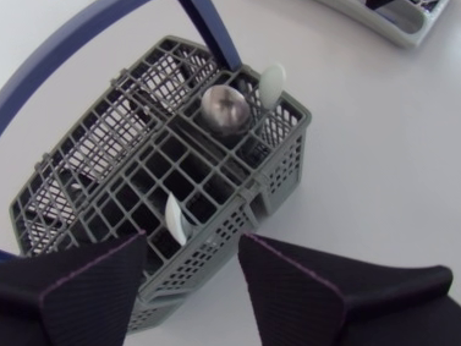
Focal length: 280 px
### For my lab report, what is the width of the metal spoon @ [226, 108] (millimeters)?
The metal spoon @ [226, 108]: about 30 mm.

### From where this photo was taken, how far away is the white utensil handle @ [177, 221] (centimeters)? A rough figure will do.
13 cm.

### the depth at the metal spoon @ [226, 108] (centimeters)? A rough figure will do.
That's 15 cm.

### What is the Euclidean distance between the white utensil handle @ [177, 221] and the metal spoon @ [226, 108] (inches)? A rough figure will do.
Straight line: 3 in.

